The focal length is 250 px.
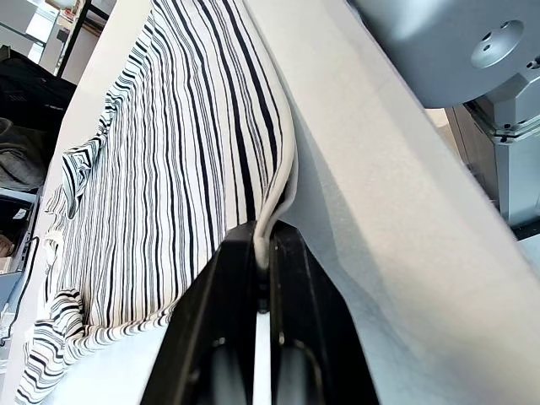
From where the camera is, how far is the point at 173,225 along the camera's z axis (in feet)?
0.546

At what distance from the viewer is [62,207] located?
0.425m

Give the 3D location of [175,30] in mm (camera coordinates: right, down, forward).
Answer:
(-89, -172, 235)

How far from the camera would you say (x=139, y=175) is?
230 mm

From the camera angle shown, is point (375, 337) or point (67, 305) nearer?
point (375, 337)

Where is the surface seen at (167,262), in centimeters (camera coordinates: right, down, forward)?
(-6.5, 2.8, 16.0)

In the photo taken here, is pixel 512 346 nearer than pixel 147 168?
Yes

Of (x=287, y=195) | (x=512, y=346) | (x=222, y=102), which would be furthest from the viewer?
(x=222, y=102)

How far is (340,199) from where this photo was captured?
0.312ft

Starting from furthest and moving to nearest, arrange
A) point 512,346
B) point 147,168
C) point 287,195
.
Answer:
point 147,168
point 287,195
point 512,346

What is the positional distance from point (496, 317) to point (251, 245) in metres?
0.066

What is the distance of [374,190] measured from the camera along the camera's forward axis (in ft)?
0.289

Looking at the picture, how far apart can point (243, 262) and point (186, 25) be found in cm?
24.2

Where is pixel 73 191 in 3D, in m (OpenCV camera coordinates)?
(-0.291, -0.039, 0.376)

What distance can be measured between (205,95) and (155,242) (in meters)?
0.107

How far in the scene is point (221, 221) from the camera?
0.423 feet

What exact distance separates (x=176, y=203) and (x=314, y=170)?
0.104 meters

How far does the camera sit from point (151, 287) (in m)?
0.168

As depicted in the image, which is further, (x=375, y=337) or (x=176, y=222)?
(x=176, y=222)

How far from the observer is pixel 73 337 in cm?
21.8

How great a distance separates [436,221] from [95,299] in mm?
259

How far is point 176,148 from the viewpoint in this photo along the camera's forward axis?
0.188 m
